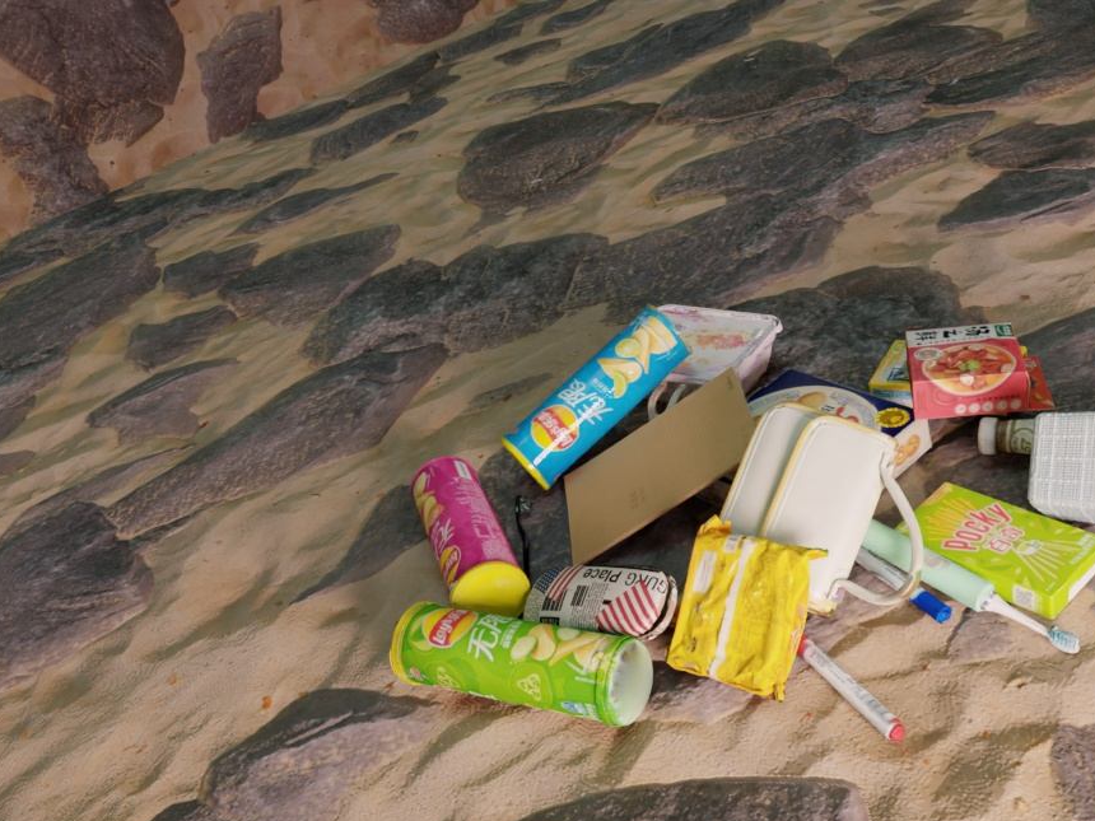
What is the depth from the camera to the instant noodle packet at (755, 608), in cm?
92.6
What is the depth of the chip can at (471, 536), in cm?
111.0
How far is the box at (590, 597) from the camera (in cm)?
98.4
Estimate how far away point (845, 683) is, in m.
0.888
